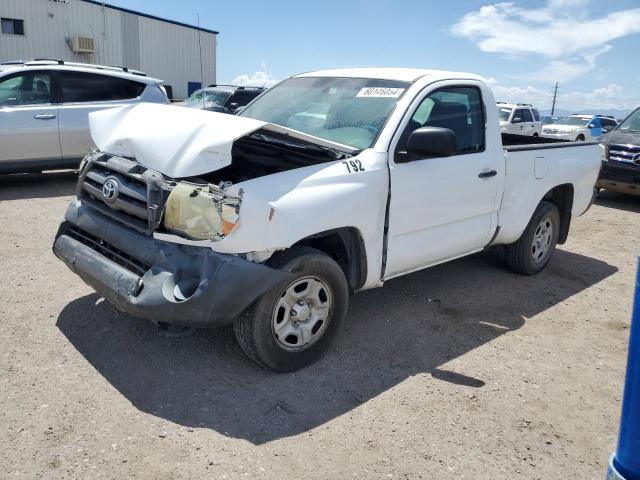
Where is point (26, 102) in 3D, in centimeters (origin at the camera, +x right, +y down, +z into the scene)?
(-434, -203, 820)

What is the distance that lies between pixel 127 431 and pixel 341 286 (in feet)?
5.04

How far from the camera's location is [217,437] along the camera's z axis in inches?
116

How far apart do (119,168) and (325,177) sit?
1352 mm

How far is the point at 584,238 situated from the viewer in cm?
780

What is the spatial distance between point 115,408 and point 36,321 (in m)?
1.38

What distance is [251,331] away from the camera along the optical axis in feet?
10.8

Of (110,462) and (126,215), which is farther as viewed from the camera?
(126,215)

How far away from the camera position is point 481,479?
2.78 m

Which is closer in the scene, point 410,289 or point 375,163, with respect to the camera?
point 375,163

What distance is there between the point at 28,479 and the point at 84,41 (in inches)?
1175

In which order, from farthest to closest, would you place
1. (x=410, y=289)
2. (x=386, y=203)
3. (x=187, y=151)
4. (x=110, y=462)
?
(x=410, y=289)
(x=386, y=203)
(x=187, y=151)
(x=110, y=462)

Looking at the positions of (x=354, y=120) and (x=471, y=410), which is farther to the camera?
(x=354, y=120)

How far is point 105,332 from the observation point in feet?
13.0

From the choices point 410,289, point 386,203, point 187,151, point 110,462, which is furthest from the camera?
point 410,289

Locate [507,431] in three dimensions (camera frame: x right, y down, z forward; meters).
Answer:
(1.07, 1.10, 3.18)

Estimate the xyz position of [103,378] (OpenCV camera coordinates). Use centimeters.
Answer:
(-133, 85, 340)

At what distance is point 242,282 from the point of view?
10.2 ft

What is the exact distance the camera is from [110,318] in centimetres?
414

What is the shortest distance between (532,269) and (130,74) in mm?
7244

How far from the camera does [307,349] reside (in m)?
3.62

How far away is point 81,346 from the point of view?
376 centimetres

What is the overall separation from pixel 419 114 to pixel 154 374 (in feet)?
8.63
